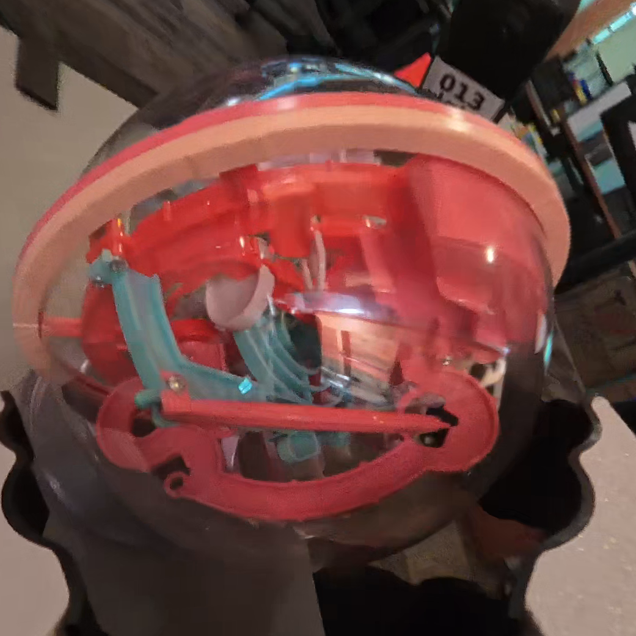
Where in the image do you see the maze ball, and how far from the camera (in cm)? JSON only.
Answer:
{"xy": [283, 305], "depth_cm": 10.2}

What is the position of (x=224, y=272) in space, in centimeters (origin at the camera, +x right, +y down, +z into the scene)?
(-1.9, -0.8, 10.2)

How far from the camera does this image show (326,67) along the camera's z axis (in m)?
0.12

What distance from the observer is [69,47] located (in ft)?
4.78

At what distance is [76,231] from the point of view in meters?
0.10

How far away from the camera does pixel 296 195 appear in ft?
0.33

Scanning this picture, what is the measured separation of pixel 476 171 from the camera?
0.358 feet

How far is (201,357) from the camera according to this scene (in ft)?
0.34

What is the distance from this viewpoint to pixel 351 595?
27.2 centimetres

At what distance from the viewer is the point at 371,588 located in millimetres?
288
